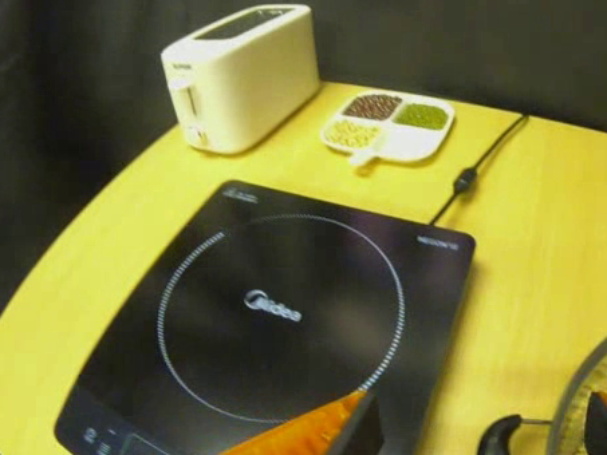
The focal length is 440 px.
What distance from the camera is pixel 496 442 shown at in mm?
201

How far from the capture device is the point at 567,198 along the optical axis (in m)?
0.397

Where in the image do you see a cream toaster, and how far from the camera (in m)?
(239, 76), 0.480 m

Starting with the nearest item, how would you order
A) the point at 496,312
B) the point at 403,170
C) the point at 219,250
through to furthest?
the point at 496,312 → the point at 219,250 → the point at 403,170

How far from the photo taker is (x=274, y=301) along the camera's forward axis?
0.318 meters

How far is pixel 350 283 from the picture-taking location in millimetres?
320

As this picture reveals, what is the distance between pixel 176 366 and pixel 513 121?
0.519 metres

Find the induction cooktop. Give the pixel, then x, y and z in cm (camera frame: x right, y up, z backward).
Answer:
(272, 335), at (-2.6, -8.4, -29.7)

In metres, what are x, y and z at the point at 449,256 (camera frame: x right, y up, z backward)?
(0.113, -0.026, -0.320)

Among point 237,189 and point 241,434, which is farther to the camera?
point 237,189

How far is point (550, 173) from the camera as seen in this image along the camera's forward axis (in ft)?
1.419

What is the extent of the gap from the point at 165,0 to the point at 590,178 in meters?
0.757

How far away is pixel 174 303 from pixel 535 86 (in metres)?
0.516

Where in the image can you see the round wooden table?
[567,241]

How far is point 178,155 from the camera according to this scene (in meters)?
0.578

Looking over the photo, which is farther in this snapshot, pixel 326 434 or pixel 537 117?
pixel 537 117

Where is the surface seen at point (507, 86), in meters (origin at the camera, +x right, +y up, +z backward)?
(0.264, 0.225, -0.507)

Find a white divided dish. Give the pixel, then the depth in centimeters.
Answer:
(387,126), 53.0 centimeters

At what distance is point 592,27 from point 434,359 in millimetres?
468

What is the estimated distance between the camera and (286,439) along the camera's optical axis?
0.118 meters

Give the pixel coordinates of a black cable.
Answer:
(472, 171)

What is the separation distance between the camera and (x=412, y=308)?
295 mm
